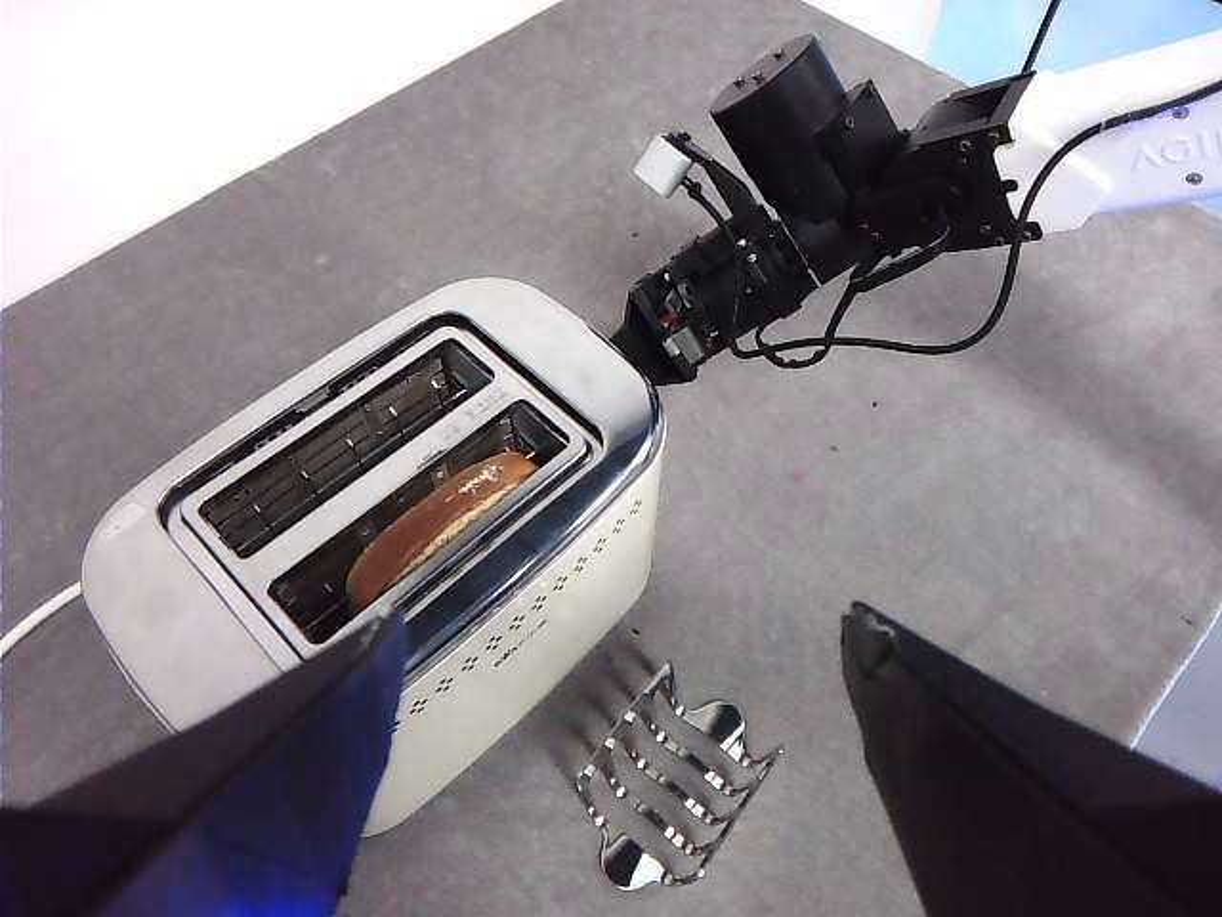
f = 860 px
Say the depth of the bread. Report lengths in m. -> 0.385 metres
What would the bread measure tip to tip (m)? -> 0.097 metres
